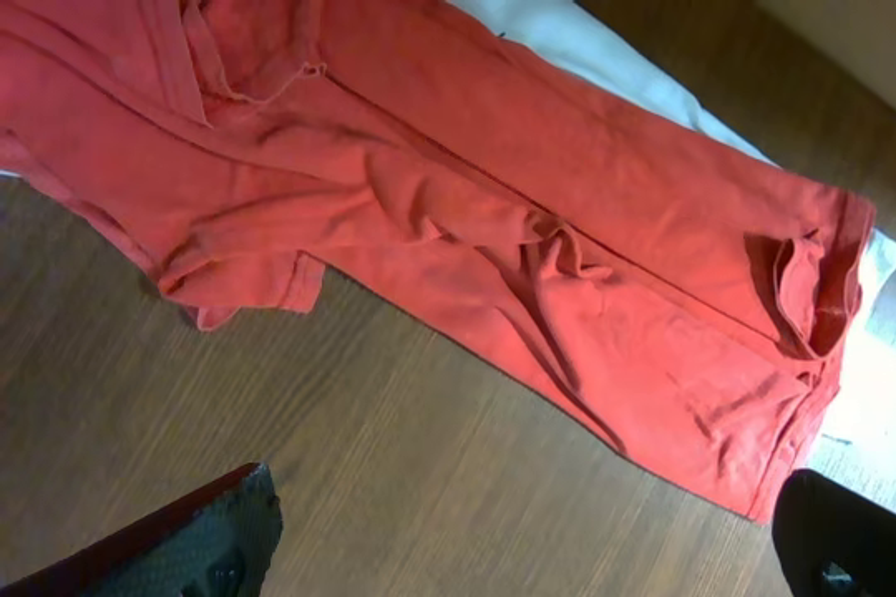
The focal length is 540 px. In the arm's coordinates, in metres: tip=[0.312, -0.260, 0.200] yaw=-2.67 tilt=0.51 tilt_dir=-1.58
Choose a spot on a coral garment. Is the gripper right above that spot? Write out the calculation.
Coral garment: at (277, 138)
Going straight down, the gripper lands at: (434, 364)
Error right in the picture ≈ -0.081 m
Error up in the picture ≈ 0.119 m
Picture right, in the arm's axes = (cos(yaw), sin(yaw)) = (cos(-2.67), sin(-2.67)) = (-0.891, -0.454)
Picture up, in the arm's axes = (-sin(yaw), cos(yaw)) = (0.454, -0.891)
Move = error right × picture right + error up × picture up = -0.081 × (-0.891, -0.454) + 0.119 × (0.454, -0.891) = (0.126, -0.069) m
Target = tip + move = (0.312, -0.260) + (0.126, -0.069) = (0.438, -0.329) m
Distance to move = √(0.126² + (-0.069)²) = 0.144 m
Lined up (within 0.02 m)? 0.144 ≥ 0.02, so no
